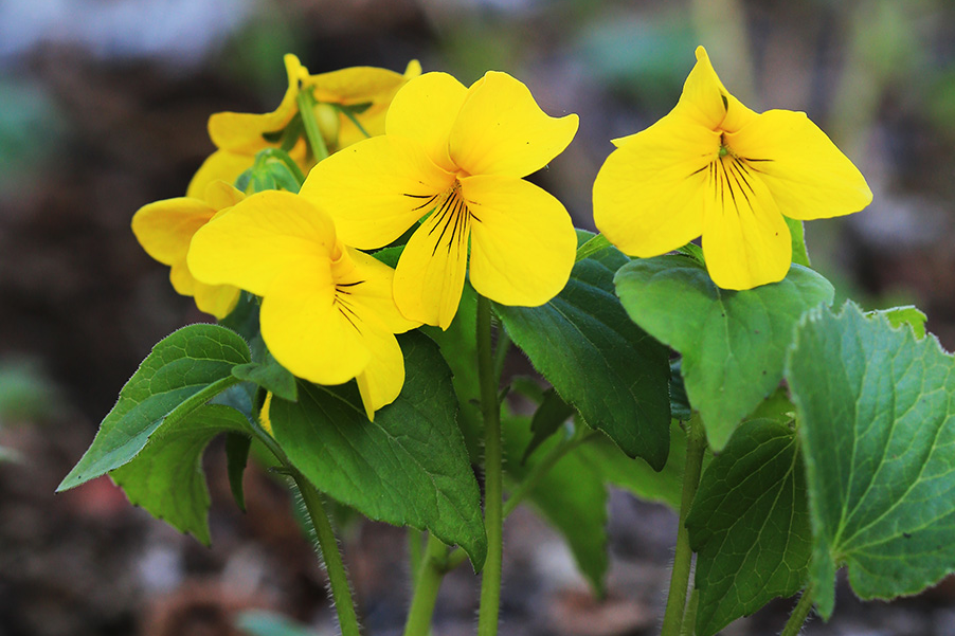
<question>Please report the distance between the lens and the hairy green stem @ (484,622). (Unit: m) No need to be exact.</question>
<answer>0.17 m.</answer>
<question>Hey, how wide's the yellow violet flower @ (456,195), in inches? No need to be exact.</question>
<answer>1 in.</answer>
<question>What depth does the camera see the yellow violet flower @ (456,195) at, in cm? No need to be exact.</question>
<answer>15 cm.</answer>
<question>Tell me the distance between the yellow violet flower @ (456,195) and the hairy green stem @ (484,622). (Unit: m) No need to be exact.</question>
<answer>0.04 m.</answer>
